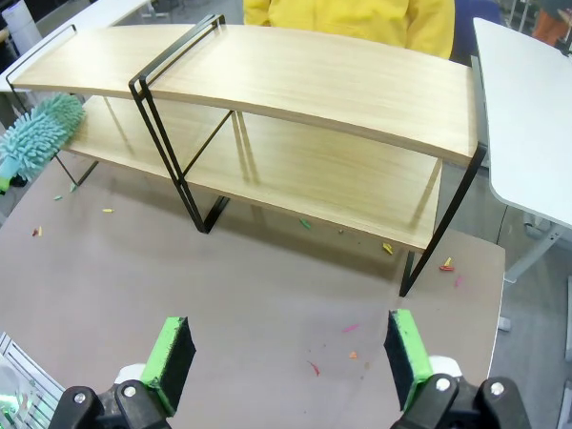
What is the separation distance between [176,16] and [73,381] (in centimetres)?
417.0

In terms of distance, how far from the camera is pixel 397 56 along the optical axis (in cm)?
41.3

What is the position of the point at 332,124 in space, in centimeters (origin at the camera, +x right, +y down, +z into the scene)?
(4.8, -9.3, 34.5)

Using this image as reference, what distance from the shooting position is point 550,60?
3.508 ft

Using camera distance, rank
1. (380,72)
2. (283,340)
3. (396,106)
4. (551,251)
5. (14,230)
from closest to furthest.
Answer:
(396,106) < (380,72) < (283,340) < (14,230) < (551,251)

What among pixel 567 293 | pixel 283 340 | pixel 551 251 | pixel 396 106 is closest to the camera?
pixel 396 106

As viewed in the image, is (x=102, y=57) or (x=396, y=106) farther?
(x=102, y=57)

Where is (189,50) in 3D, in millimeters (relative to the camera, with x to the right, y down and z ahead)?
(-140, -240, 451)

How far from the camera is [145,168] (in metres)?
0.575

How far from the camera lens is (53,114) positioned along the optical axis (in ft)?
1.914

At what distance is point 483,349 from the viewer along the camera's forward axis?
50.6 centimetres

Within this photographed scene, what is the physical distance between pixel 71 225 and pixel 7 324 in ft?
0.957

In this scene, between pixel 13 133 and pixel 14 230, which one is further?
pixel 14 230

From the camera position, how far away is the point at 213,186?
0.536 meters

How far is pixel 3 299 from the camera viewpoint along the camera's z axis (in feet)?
1.991

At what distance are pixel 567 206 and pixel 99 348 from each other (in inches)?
43.36

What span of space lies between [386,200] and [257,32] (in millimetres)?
318

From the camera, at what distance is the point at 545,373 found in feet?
3.731

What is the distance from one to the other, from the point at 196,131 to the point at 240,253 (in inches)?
9.69

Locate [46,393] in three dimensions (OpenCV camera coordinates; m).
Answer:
(-0.586, 0.433, 0.614)

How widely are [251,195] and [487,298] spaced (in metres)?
0.470

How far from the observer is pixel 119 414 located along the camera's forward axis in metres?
0.080

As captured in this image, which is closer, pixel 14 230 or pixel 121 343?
pixel 121 343
